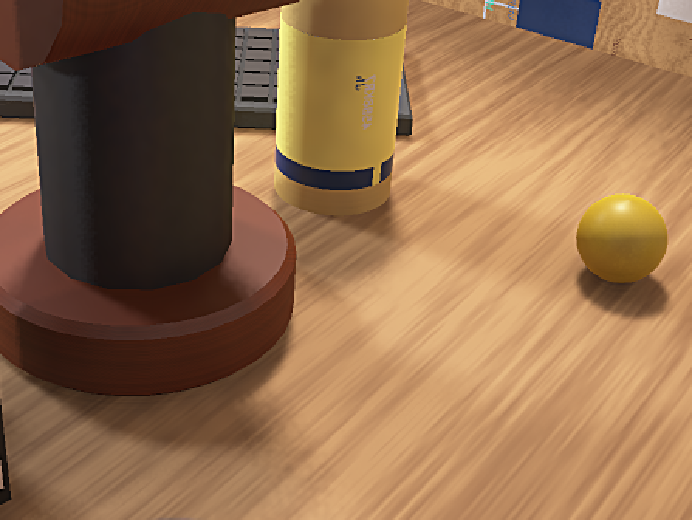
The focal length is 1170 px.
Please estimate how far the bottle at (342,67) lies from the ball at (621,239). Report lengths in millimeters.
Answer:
approximately 155 mm
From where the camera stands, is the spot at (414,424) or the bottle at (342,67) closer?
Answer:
the spot at (414,424)
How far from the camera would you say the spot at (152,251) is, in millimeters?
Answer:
approximately 469 mm
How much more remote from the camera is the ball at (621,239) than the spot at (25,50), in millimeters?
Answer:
approximately 138 mm
